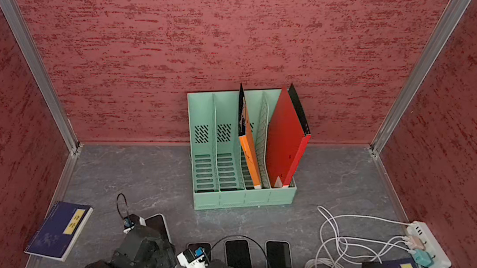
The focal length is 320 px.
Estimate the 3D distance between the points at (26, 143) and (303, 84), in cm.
90.1
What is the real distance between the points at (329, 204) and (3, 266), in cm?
98.9
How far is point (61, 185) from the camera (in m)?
1.167
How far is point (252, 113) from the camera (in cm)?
106.9
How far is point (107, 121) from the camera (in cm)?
119.3
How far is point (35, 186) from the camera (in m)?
1.025
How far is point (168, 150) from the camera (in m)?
1.218
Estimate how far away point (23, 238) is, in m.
0.956
